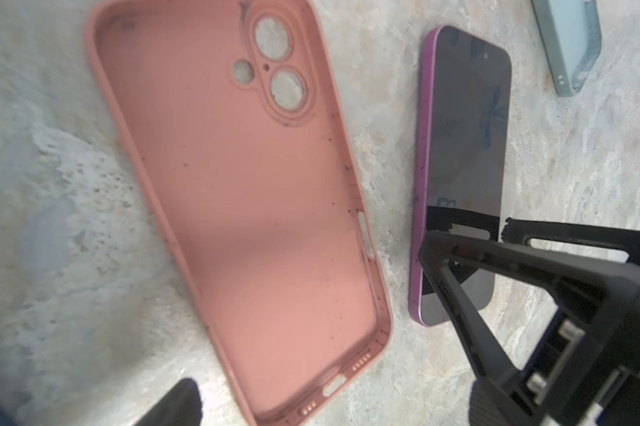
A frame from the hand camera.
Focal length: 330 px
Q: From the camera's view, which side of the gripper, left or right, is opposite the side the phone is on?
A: Left.
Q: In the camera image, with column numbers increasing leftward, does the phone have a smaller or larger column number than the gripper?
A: Smaller.
